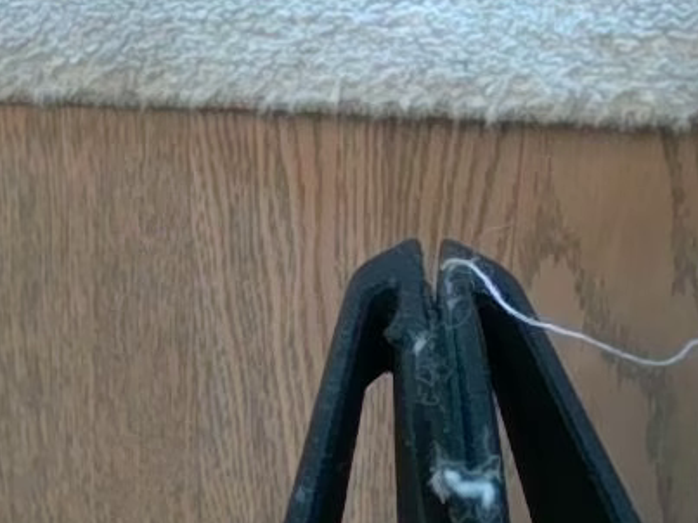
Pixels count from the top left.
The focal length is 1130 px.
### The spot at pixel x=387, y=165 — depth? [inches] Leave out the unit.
17.3

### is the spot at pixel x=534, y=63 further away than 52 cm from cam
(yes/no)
No.

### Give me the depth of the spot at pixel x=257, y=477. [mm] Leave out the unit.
491

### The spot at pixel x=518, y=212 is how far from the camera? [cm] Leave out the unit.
44.6

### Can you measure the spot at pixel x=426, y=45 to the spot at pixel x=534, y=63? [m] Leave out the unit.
0.038

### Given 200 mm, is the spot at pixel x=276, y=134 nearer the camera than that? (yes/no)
No.

